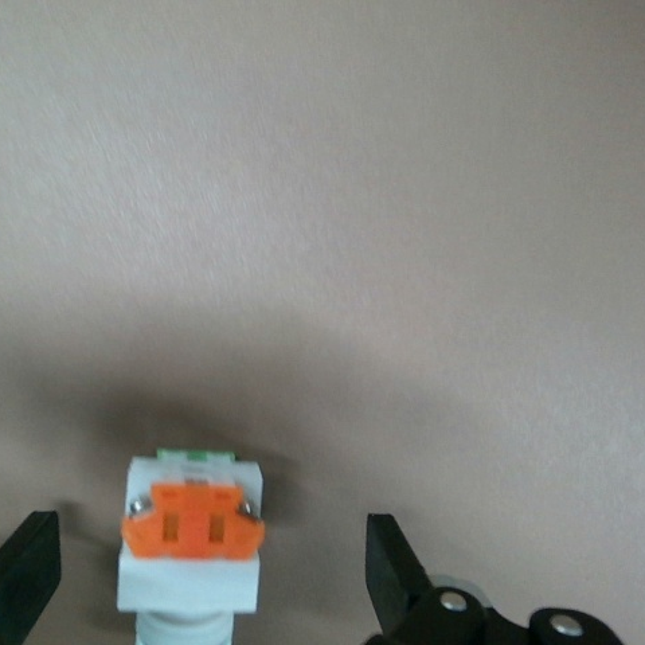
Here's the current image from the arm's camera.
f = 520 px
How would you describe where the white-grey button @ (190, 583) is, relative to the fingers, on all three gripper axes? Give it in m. 0.005 metres left; 0.004 metres down; 0.026 metres back
